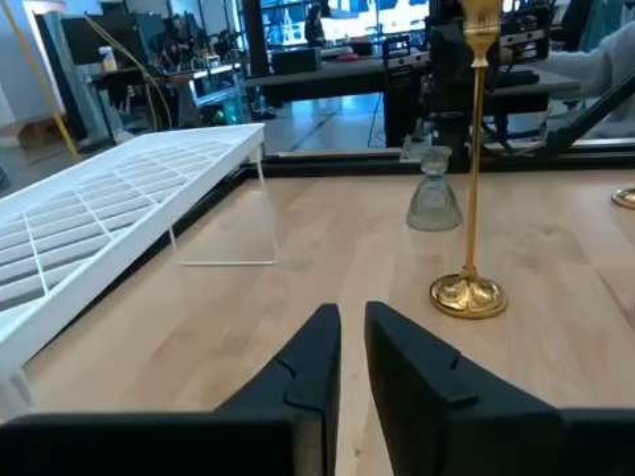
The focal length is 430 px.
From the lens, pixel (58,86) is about 454 centimetres away.
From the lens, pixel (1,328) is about 14 centimetres away.
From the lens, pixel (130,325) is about 41 centimetres away.
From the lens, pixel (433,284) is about 40 centimetres away.
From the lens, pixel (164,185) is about 29 centimetres away.
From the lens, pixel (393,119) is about 104 centimetres away.
